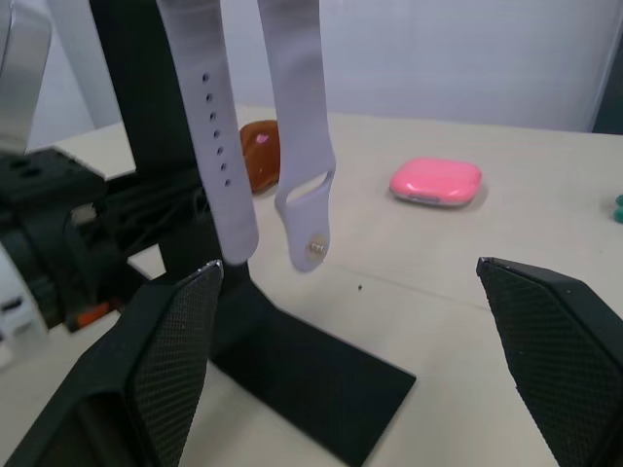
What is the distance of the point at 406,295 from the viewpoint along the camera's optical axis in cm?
24.9

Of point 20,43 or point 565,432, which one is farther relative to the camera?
point 20,43

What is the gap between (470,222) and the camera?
0.320 meters

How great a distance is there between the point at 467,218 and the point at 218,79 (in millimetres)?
261

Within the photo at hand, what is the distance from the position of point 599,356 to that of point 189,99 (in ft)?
0.391

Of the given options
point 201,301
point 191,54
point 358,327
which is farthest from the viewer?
point 358,327

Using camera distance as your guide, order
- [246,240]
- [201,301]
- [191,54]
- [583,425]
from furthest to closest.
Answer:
[246,240], [191,54], [201,301], [583,425]

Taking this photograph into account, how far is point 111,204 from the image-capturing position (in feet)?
0.435

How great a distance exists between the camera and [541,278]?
0.077 meters

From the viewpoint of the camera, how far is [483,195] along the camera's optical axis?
1.173ft

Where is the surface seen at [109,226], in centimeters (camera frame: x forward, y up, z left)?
(13.0, 0.2, 7.0)

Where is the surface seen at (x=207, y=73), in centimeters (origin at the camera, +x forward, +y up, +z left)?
(12.0, 5.0, 3.3)

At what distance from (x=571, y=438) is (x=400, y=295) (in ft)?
0.598

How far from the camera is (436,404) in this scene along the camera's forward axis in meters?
0.183

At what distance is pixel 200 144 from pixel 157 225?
4.1cm

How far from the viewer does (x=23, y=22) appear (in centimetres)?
10.3

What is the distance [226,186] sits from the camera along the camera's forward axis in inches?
5.50

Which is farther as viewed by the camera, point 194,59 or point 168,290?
point 194,59

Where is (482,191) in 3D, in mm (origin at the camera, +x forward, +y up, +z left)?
(365, 40, -162)

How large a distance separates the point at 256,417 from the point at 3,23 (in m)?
0.177

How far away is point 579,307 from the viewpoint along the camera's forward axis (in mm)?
68

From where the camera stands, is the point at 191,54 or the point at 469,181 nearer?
the point at 191,54

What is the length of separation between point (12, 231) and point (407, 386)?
0.572 feet
